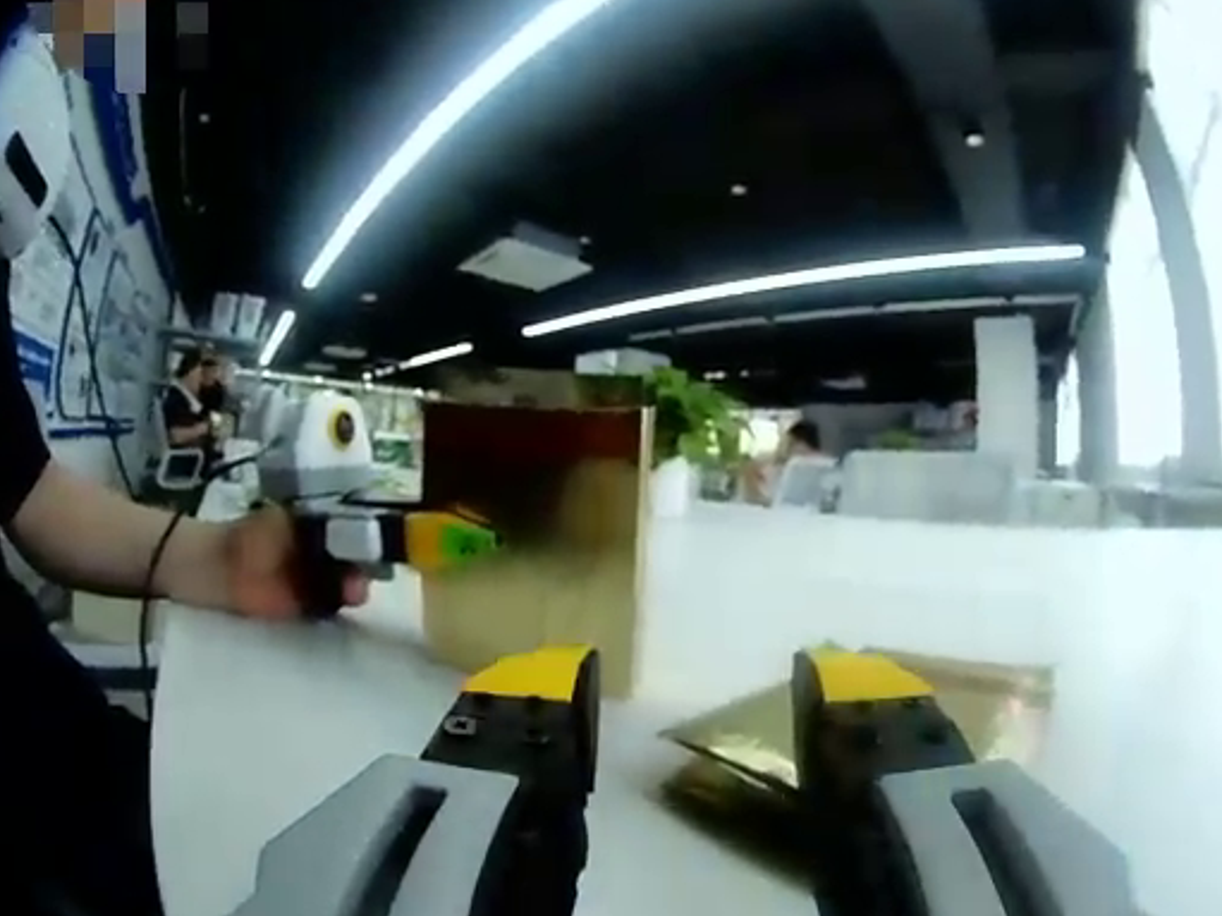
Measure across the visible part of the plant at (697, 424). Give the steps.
Actual size ≈ 16.3 cm
Edges: (697, 381), (697, 462)
Size in pixels = 462 − 381 = 81 px
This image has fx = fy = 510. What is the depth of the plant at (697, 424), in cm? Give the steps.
Distance from the camera = focal length × actual size ÷ size in pixels = 510 × 16.3 ÷ 81 = 102.6 cm
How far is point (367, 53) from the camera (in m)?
1.83
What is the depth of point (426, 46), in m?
1.90
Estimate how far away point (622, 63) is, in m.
2.21
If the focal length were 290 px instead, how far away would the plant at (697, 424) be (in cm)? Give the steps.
Distance from the camera = focal length × actual size ÷ size in pixels = 290 × 16.3 ÷ 81 = 58.4 cm
